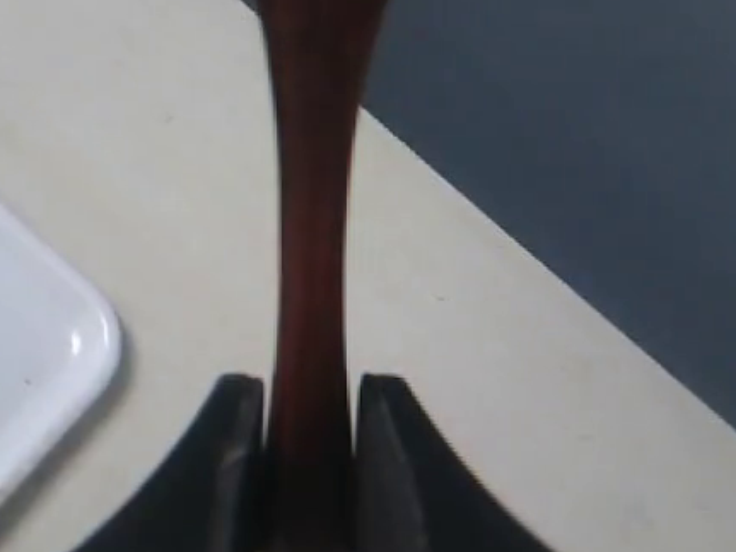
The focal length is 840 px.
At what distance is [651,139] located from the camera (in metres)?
0.60

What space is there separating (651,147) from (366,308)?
0.963 ft

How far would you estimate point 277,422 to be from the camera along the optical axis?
10.6cm

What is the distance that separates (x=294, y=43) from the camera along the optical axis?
0.09 metres

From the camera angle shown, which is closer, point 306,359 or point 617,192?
point 306,359

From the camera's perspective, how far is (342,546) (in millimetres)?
110

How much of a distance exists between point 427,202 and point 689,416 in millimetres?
189

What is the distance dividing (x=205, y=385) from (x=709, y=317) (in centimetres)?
46.1

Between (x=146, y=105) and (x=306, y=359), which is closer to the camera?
(x=306, y=359)

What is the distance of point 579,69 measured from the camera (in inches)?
23.21

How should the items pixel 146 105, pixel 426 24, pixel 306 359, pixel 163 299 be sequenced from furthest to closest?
pixel 426 24
pixel 146 105
pixel 163 299
pixel 306 359

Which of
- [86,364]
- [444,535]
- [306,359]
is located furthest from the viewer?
[86,364]

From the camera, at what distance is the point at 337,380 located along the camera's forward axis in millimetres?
104

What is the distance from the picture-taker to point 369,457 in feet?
0.33

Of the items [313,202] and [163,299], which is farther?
[163,299]

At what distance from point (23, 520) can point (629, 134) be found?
47.0 cm

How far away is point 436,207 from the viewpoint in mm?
472

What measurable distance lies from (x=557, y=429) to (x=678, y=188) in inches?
10.09

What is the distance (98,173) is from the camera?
38.1cm

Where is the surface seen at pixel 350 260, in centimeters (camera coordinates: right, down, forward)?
(-0.9, -0.8, 42.8)

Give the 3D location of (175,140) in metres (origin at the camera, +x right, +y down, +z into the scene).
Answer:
(-0.095, -0.067, 0.408)

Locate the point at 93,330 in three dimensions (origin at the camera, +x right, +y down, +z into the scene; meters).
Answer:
(-0.113, 0.022, 0.343)
